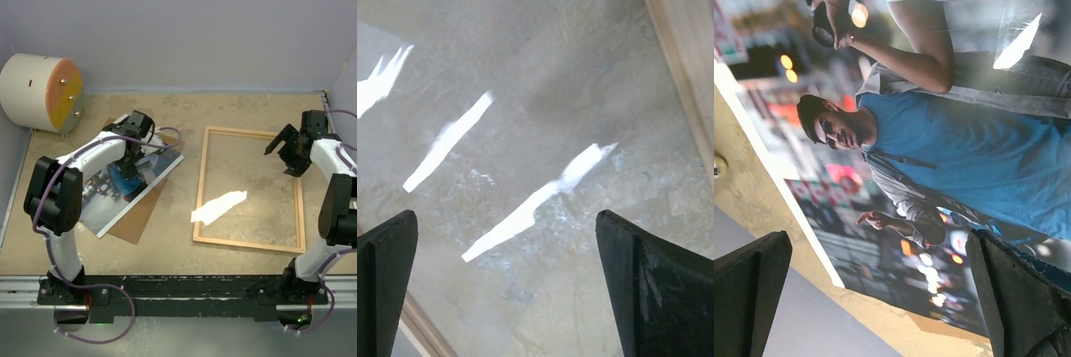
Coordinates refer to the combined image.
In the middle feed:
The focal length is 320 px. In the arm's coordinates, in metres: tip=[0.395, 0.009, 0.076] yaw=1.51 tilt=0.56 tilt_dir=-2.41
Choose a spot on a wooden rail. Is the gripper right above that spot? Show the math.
Wooden rail: at (710, 126)
Spot straight below the gripper: (550, 161)
Offset right in the image ≈ 0.080 m
Offset up in the image ≈ 0.033 m
Image right, in the arm's axes = (cos(yaw), sin(yaw)) = (cos(1.51), sin(1.51)) = (0.061, 0.998)
Image up, in the arm's axes = (-sin(yaw), cos(yaw)) = (-0.998, 0.061)
Move = offset right · image right + offset up · image up = 0.080 · (0.061, 0.998) + 0.033 · (-0.998, 0.061) = (-0.028, 0.082) m
New position = tip + move = (0.395, 0.009) + (-0.028, 0.082) = (0.367, 0.091) m
Length of the move = √((-0.028)² + 0.082²) = 0.087 m
Lined up (within 0.02 m)? 0.087 ≥ 0.02, so no
